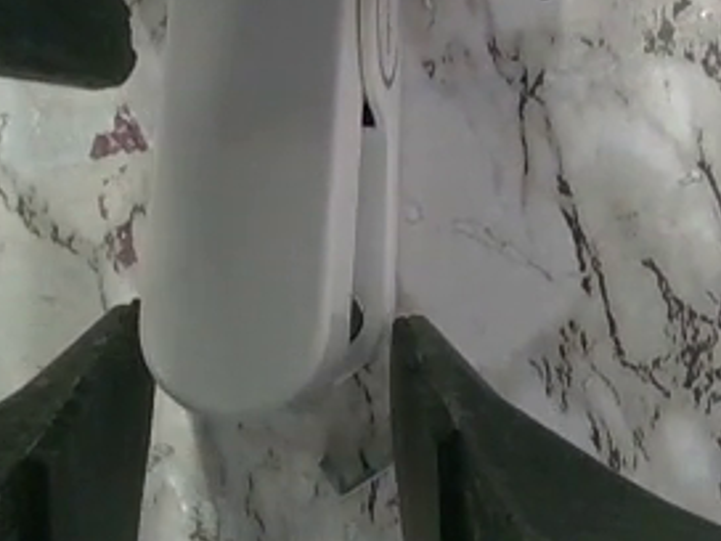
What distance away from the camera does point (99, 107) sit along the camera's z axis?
0.525 feet

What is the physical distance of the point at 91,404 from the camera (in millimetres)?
110

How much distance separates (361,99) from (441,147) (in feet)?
0.096

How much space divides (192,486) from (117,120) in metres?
0.059

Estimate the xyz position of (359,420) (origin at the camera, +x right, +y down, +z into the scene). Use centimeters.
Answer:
(0.0, 2.2, 15.9)

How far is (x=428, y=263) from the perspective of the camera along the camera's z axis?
0.155 metres

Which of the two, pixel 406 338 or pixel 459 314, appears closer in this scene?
pixel 406 338

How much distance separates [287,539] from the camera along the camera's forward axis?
16.3 cm

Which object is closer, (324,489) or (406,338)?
(406,338)

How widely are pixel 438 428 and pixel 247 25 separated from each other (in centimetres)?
5.2

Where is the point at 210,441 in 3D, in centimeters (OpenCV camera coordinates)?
(-2.4, 2.7, 16.4)

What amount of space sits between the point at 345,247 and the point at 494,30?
0.153 ft

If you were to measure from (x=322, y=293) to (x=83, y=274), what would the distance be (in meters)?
0.060

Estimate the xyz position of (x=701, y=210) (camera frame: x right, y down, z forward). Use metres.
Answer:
(0.048, -0.009, 0.148)

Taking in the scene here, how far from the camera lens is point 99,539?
11.3 cm

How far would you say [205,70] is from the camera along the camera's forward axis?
0.121 m

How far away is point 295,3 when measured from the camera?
120mm

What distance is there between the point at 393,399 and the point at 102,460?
4.8 cm

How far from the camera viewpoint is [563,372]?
154 mm

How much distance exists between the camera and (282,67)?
4.71 inches
